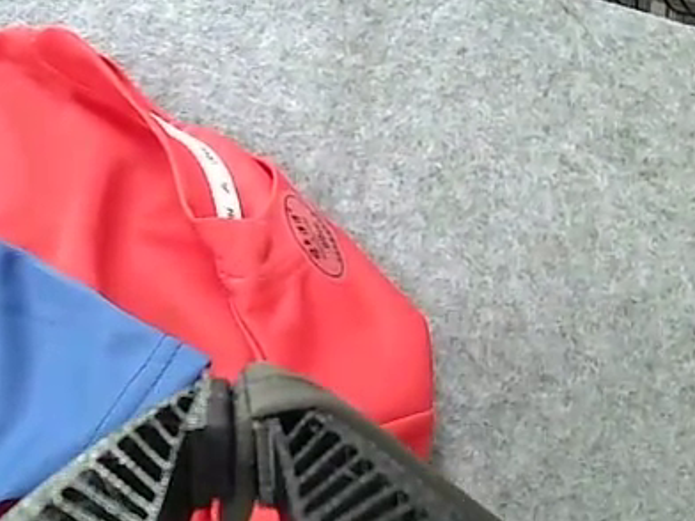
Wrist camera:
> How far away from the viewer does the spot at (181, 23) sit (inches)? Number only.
12.5
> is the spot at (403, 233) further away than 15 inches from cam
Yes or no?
no
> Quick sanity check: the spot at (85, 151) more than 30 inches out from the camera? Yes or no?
no
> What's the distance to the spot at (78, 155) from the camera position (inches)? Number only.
11.1
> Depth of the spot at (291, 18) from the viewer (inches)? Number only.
12.6
